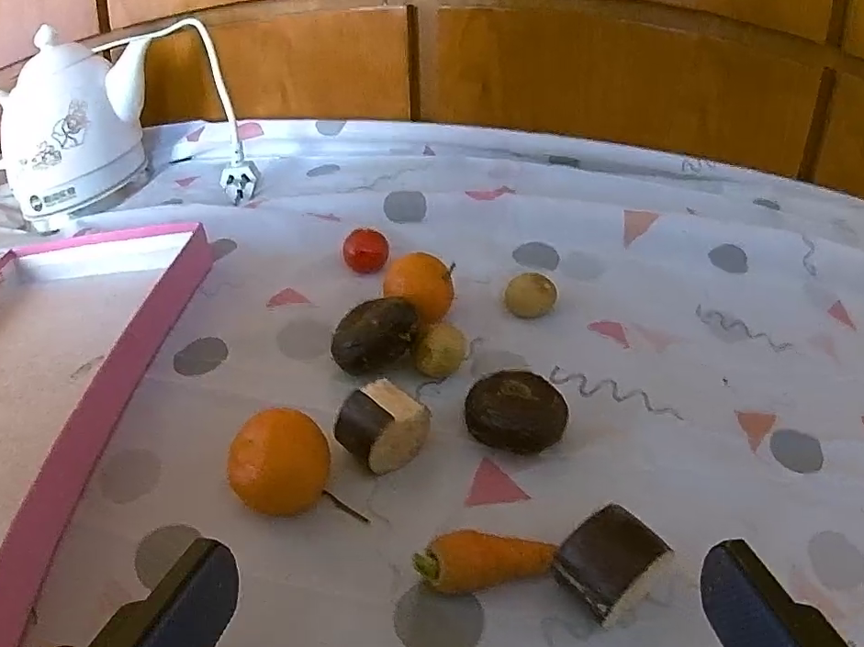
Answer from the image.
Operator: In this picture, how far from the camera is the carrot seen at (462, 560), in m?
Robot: Around 0.179 m
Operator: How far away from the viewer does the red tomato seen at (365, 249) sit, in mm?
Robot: Around 331 mm
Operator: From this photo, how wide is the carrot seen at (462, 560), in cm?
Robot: Around 2.0 cm
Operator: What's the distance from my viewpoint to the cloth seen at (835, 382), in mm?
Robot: Around 280 mm
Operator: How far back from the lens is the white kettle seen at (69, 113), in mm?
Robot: Around 371 mm
